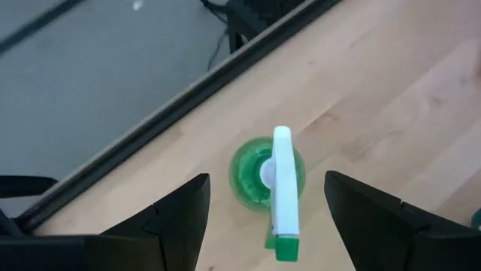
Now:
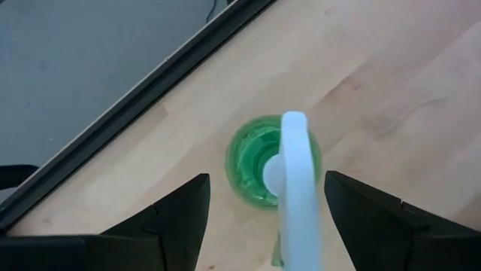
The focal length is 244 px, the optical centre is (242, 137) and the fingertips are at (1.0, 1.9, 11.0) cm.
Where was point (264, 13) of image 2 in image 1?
[260, 62]
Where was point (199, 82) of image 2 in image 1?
[208, 111]
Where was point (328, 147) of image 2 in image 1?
[312, 166]
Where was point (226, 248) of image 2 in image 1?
[226, 250]
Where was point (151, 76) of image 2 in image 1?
[171, 104]
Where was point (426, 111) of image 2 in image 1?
[390, 140]
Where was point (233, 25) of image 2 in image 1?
[236, 70]
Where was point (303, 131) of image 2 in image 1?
[289, 141]
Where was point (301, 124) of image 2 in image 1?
[288, 135]
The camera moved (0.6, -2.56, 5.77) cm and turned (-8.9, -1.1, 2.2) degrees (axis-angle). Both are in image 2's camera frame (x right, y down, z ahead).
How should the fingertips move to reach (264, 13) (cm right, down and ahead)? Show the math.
Same point in image 1: (260, 62)
Lens distortion: small
Without the rotation = (260, 62) rotated by (8.9, 1.1, -2.2) degrees = (262, 17)
Disparity in y = 17 - 13 = 4 px, too small to triangulate
Depth ≈ 26.4 cm
Right of the camera = (x - centre x) × depth / focal length = (264 - 242) × 26.4 / 244 = 2.4 cm
Down from the camera = (y - centre y) × depth / focal length = (13 - 137) × 26.4 / 244 = -13.4 cm
Offset = (right, down, depth) - fingertips = (2.4, -13.4, 26.4) - (1.0, 1.9, 11.0) = (1.4, -15.3, 15.4) cm
Between the fingers? no
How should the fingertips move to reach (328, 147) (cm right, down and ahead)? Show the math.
Same point in image 1: (312, 166)
Lens distortion: small
Without the rotation = (312, 166) rotated by (8.9, 1.1, -2.2) degrees = (317, 125)
Disparity in y = 125 - 147 = -22 px
Pixels from centre = 125 - 137 = -12 px
Depth = (focal length × move down - pixels from centre × move ahead) / disparity = (244 × (-2.56) - (-12) × 5.77) / (-22) = (-624.64 - (-69.24)) / (-22) = -555.4 / (-22) = 25.2 cm
Right of the camera = (x - centre x) × depth / focal length = (328 - 242) × 25.2 / 244 = 8.9 cm
Down from the camera = (y - centre y) × depth / focal length = (147 - 137) × 25.2 / 244 = 1.0 cm
Offset = (right, down, depth) - fingertips = (8.9, 1.0, 25.2) - (1.0, 1.9, 11.0) = (7.9, -0.9, 14.2) cm
Between the fingers? no
